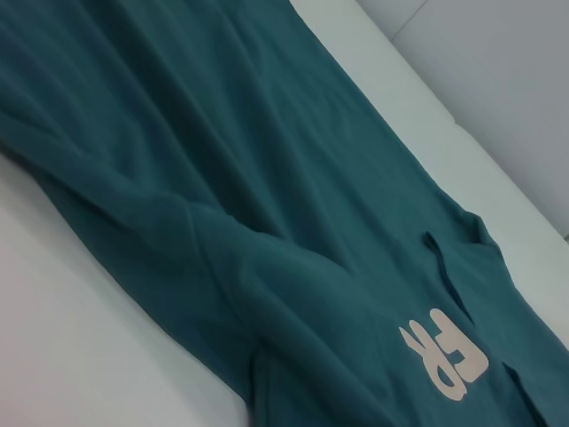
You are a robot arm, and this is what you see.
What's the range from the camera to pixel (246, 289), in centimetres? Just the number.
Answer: 26.8
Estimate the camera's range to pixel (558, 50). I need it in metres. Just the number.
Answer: 0.924
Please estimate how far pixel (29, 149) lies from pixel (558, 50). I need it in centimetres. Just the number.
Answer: 81.8
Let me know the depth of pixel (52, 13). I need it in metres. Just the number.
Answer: 0.380
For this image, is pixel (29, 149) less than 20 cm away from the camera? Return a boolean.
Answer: false
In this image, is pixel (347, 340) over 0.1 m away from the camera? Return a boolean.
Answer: true
